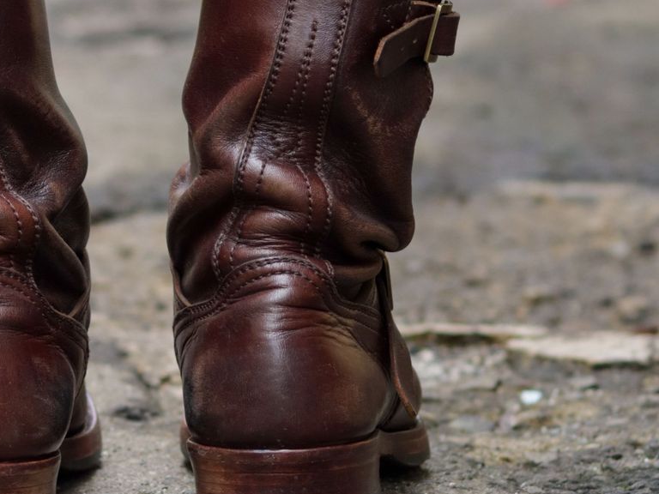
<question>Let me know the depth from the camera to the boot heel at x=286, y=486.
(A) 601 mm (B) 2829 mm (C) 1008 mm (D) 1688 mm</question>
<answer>C</answer>
